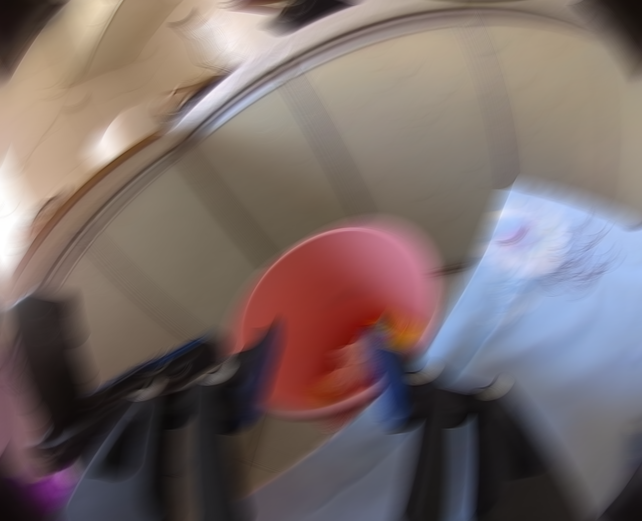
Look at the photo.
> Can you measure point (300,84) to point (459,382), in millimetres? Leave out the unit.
547
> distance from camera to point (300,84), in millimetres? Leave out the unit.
412
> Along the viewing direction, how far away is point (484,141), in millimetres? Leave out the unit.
402
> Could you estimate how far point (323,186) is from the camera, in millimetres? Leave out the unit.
591
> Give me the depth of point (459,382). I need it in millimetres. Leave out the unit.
130
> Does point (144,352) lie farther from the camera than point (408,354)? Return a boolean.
True
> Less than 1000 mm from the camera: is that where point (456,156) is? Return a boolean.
True
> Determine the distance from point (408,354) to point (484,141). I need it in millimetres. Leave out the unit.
537
